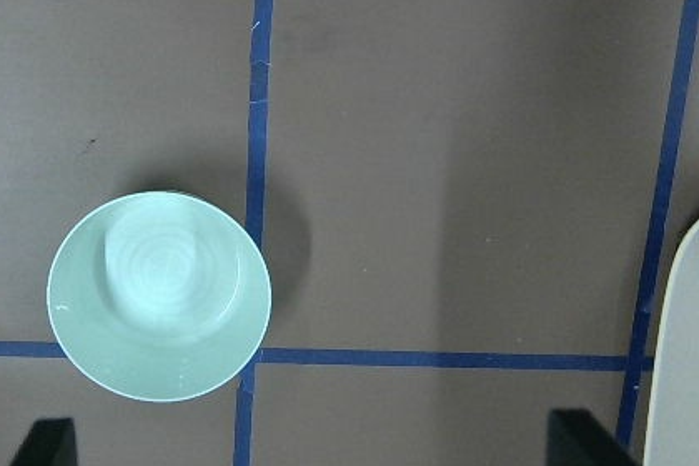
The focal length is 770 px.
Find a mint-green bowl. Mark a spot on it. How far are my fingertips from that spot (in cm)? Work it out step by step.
Where the fingertips would meet: at (308, 435), depth ≈ 16.0 cm
Mint-green bowl: at (158, 292), depth ≈ 44.9 cm
Ahead = object depth − fingertip depth = 44.9 − 16.0 = 28.9 cm
Right of the fingertips ≈ -6.8 cm
Down from the fingertips ≈ 2.5 cm
Distance = √(ahead² + right² + down²) = √(28.9² + (-6.8)² + 2.5²) = 29.8 cm
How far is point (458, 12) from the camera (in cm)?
41.9
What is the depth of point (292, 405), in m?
0.468
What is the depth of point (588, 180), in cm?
44.1
